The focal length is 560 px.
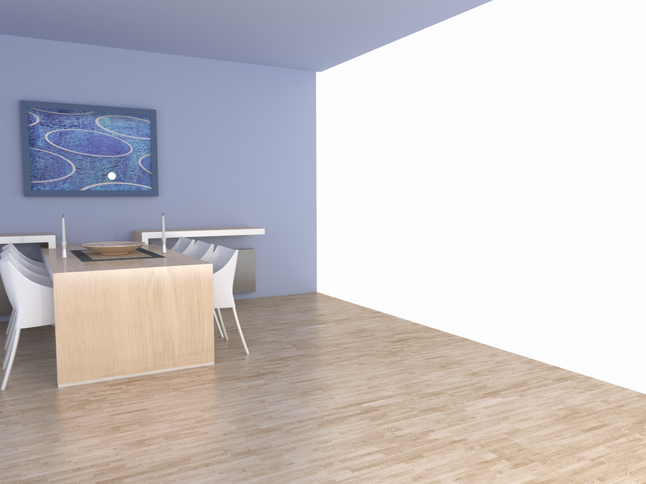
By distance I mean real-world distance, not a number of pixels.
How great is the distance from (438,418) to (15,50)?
500 centimetres

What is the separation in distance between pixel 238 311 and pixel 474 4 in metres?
3.61

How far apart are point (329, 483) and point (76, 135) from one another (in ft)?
14.8

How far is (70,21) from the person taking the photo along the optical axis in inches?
189

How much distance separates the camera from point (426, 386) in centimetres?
348

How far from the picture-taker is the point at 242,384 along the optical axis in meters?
3.52

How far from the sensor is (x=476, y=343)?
4.51 meters

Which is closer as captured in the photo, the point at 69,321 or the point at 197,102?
the point at 69,321

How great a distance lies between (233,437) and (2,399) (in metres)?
1.53

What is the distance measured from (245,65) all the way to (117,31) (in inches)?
61.9

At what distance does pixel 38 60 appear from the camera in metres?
5.35

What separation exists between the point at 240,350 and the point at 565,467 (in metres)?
2.53

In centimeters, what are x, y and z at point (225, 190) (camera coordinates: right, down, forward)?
(-110, -59, 633)

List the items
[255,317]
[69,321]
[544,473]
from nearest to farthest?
[544,473] < [69,321] < [255,317]

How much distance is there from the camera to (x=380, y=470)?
2410mm

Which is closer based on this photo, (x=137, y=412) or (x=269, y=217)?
(x=137, y=412)

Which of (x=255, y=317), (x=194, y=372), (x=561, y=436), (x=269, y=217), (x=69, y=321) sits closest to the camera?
(x=561, y=436)

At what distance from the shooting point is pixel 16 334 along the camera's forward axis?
348 cm

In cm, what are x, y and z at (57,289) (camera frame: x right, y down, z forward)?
(-163, 29, 343)

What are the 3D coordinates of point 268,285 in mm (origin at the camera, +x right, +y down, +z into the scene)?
(-650, 522, 6663)

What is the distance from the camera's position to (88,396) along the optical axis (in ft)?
10.9

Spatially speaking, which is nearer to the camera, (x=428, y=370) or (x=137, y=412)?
(x=137, y=412)

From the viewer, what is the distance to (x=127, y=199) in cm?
583
